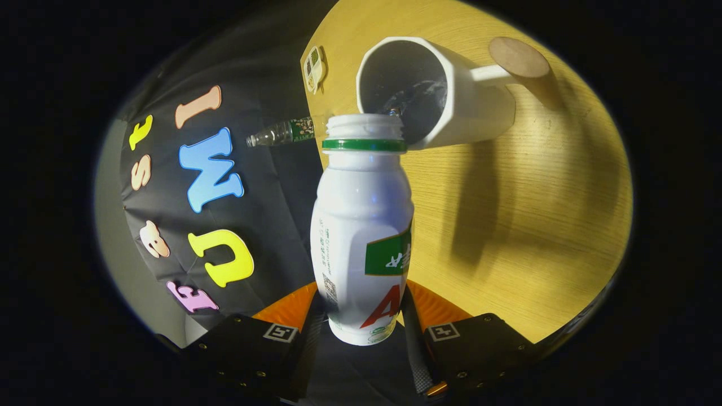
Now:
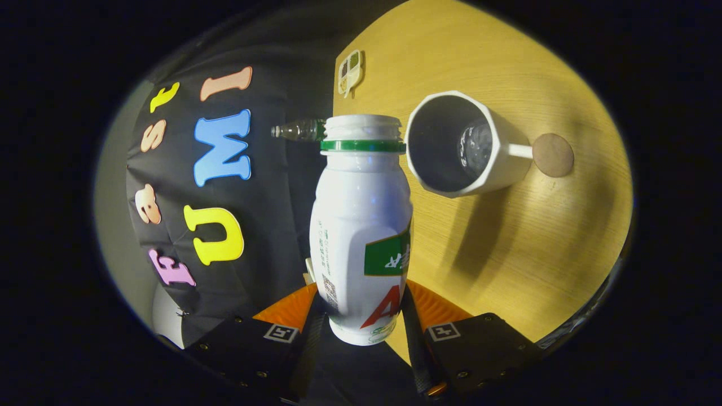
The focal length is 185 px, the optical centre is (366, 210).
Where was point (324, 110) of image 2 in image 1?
[299, 112]
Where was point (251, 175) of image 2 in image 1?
[244, 191]
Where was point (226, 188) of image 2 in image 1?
[223, 209]
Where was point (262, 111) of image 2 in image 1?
[240, 126]
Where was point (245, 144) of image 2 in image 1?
[231, 162]
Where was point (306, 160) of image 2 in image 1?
[292, 165]
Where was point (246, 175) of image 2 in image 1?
[239, 192]
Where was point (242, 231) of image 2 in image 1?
[249, 248]
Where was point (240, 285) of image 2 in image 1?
[259, 302]
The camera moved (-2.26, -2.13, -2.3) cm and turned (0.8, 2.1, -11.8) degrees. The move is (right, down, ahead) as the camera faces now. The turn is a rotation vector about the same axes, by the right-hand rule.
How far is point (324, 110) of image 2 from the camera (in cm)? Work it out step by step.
Match in image 1: (299, 112)
Lens distortion: too large to triangulate
Depth by eye ~ 67.4 cm
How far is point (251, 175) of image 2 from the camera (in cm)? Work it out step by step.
Match in image 1: (244, 191)
Lens distortion: too large to triangulate
Depth by eye ~ 63.9 cm
